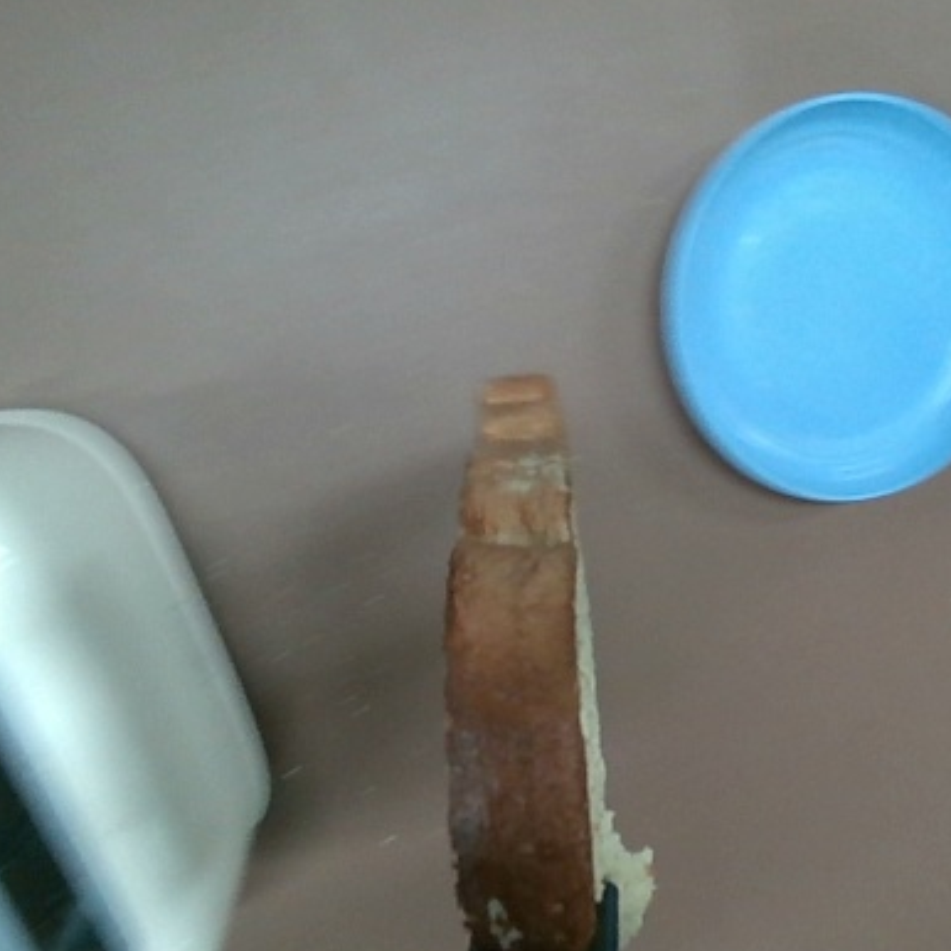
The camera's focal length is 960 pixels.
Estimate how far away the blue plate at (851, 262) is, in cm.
47.3
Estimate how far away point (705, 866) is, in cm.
56.3
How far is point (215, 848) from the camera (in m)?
0.357
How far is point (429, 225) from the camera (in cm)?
44.6
